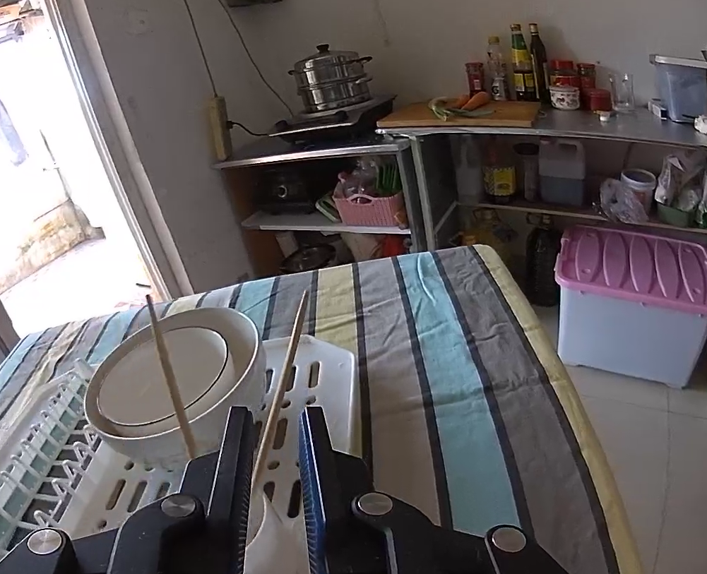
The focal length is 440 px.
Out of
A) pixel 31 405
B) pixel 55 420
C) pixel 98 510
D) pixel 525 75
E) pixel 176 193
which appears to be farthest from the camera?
pixel 176 193

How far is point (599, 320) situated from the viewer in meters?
1.099

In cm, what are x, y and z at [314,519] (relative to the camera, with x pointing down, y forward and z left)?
(4.5, 7.6, 0.6)

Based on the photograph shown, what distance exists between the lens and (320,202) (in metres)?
1.455

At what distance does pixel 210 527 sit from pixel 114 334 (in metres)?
0.553

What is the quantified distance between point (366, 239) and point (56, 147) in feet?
8.093

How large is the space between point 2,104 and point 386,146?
2717mm

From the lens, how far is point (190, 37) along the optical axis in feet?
4.257

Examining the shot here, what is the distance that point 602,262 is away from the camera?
1.135 metres

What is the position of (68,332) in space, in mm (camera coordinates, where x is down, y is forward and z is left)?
(68, 566, 436)

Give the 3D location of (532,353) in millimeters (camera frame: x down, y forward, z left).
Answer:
(57, 369, -164)

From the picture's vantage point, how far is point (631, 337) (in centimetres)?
106.1

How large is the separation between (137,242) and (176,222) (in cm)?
17.4

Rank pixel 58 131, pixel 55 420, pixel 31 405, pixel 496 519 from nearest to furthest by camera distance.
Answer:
1. pixel 496 519
2. pixel 55 420
3. pixel 31 405
4. pixel 58 131

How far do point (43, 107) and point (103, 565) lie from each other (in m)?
3.377

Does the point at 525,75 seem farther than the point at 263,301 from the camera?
Yes

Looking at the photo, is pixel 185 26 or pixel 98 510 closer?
pixel 98 510

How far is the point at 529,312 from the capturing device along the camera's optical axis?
421 mm

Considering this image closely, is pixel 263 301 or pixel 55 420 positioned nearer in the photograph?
pixel 55 420

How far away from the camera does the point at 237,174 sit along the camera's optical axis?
1.580m

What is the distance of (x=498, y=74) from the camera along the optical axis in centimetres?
128.7

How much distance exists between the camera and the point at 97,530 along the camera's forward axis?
0.260 m

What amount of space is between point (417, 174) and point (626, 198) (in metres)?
0.690
